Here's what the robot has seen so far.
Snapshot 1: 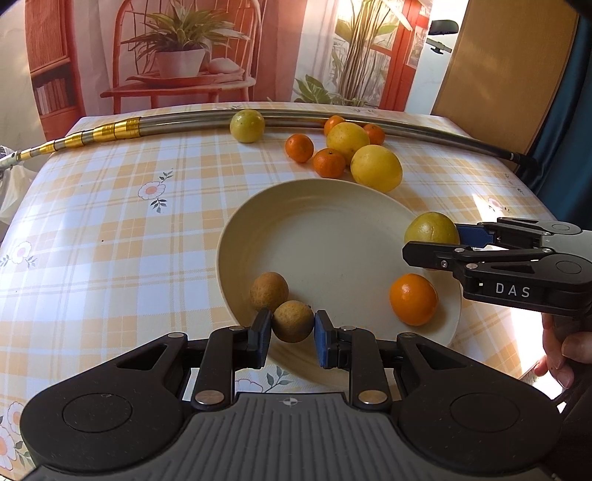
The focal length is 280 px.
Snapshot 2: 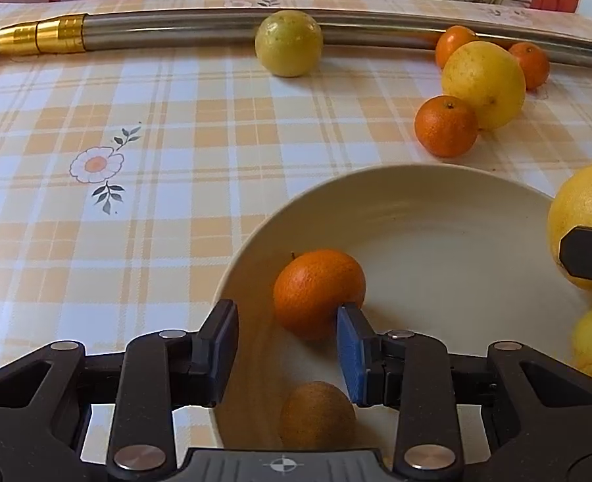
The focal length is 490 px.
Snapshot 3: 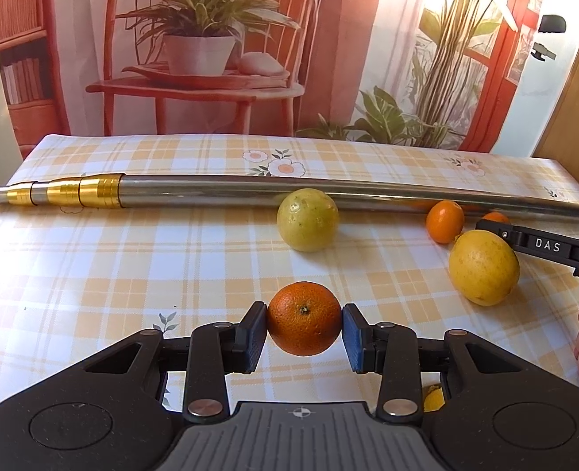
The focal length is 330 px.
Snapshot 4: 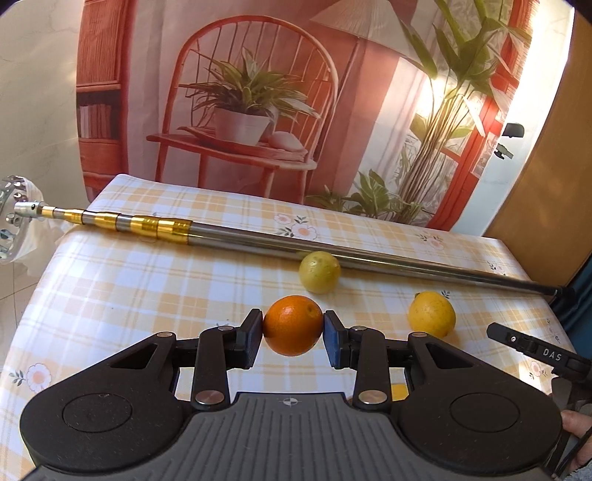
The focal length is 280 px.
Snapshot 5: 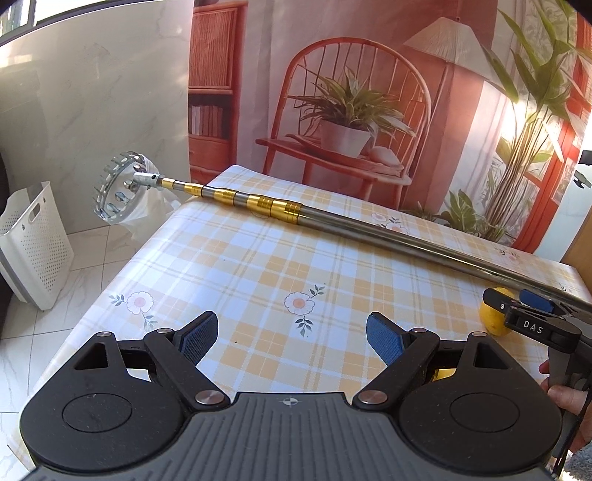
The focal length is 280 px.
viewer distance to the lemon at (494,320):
0.24 metres
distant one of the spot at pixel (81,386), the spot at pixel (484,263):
the spot at pixel (484,263)
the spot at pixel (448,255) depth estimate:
0.33 metres
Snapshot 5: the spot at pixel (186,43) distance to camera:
0.83 metres
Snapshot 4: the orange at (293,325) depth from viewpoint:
0.13 metres
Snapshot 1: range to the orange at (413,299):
0.18 metres
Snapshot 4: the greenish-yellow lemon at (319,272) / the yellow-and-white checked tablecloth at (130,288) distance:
0.20 metres
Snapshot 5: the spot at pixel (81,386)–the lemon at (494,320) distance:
0.35 metres
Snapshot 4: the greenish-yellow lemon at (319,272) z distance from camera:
0.28 metres
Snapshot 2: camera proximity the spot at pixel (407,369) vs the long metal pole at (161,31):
the spot at pixel (407,369)
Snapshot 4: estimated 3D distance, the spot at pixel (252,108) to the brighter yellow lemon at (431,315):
0.56 metres
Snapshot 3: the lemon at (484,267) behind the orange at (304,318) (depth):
0.07 metres
